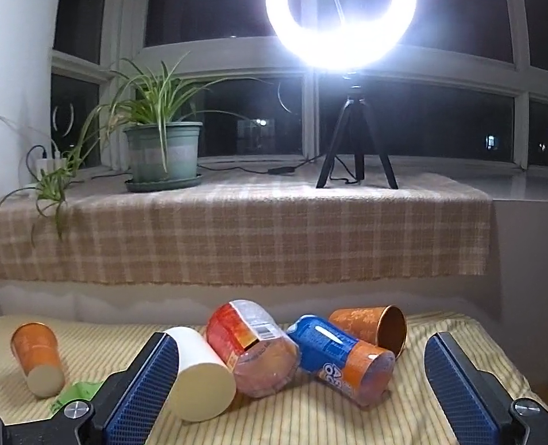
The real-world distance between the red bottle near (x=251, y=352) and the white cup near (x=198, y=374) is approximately 0.06 m.
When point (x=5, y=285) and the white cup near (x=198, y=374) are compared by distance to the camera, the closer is the white cup near (x=198, y=374).
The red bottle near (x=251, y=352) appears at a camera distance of 0.34 m.
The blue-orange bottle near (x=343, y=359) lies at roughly 0.34 m from the camera.
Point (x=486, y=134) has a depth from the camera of 1.23 m.
